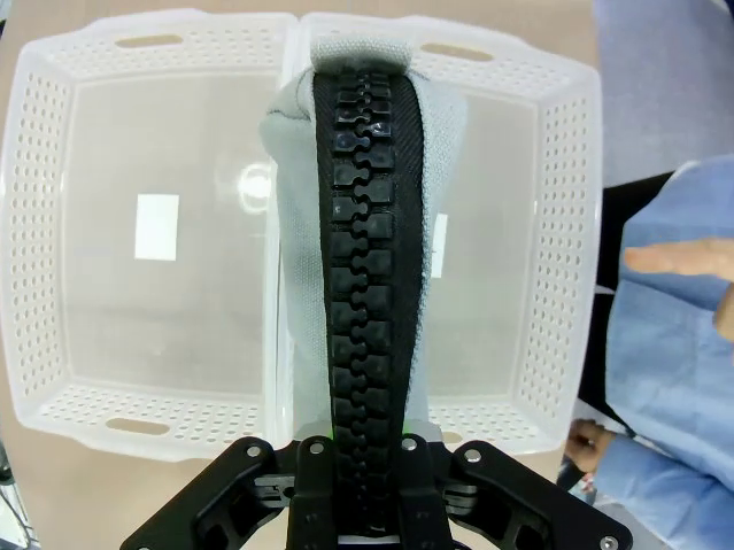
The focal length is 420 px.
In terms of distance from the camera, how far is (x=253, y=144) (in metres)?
0.297

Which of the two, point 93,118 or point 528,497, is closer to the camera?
point 528,497

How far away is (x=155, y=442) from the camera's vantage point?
0.810ft

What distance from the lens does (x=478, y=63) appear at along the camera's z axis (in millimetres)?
270

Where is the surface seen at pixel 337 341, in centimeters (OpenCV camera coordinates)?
(-0.6, 1.4, 9.0)

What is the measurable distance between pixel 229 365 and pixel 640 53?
1877mm

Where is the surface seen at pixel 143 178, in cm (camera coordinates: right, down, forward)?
(-17.5, -7.6, 28.9)

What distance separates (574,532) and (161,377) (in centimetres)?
32.3

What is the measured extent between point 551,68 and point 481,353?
23.3 centimetres

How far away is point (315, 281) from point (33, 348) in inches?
11.24

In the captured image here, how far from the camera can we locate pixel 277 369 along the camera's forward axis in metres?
0.256

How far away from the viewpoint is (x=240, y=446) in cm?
10.4

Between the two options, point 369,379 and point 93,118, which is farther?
point 93,118

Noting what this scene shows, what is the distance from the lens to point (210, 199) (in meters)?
0.299

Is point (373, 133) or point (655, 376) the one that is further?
point (655, 376)

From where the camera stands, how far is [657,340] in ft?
1.076

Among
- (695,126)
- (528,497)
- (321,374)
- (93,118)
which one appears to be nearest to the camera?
(528,497)

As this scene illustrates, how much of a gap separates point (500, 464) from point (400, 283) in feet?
0.178

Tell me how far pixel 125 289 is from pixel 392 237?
0.952 feet

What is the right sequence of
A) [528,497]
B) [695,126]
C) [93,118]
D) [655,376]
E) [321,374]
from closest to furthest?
[528,497] < [321,374] < [93,118] < [655,376] < [695,126]

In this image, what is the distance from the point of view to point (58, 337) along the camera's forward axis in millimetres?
285

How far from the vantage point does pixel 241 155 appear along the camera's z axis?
297 mm

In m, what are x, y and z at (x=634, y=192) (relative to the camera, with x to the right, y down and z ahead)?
(0.329, -0.103, 0.434)
